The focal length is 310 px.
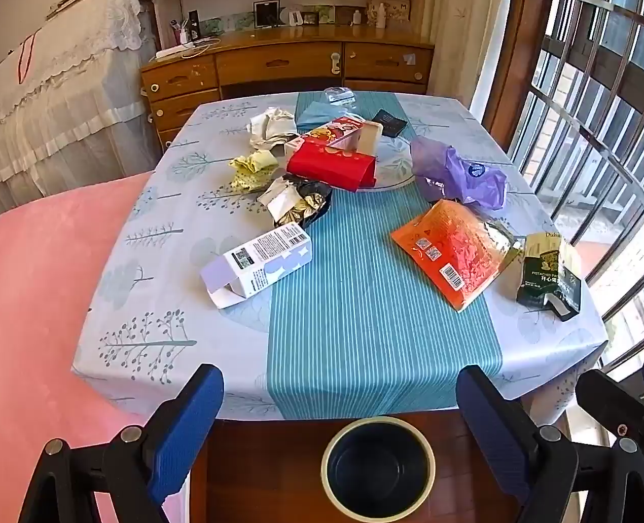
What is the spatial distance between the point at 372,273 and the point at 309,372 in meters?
0.128

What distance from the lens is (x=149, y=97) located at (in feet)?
3.516

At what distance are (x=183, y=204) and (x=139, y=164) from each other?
1.175 m

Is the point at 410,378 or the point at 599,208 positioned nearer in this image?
the point at 410,378

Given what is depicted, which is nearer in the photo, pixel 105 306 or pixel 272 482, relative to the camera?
pixel 105 306

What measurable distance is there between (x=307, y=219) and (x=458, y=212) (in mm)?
181

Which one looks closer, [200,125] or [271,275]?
[271,275]

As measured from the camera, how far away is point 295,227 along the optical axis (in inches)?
13.16

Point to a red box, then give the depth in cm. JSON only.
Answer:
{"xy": [331, 167], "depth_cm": 36.8}

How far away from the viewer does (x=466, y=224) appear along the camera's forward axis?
343 mm

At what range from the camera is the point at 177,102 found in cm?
112.0

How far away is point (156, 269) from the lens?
0.349 meters

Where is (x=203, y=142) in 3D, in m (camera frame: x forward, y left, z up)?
(0.545, 0.232, 0.234)

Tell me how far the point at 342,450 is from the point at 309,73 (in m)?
1.290

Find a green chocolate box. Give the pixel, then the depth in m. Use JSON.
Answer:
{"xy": [549, 268], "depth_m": 0.286}

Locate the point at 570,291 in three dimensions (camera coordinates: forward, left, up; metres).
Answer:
(0.273, -0.284, -0.028)

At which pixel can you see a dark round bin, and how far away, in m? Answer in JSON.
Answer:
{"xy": [378, 469], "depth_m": 0.723}

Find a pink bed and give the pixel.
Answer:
[12,294]

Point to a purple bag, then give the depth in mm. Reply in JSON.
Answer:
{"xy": [458, 177], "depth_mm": 347}

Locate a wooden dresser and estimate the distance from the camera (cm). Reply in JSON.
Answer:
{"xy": [286, 66], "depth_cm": 103.6}

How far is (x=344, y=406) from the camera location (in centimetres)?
29.0

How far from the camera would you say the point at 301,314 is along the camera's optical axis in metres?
0.305

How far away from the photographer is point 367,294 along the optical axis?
31.8cm
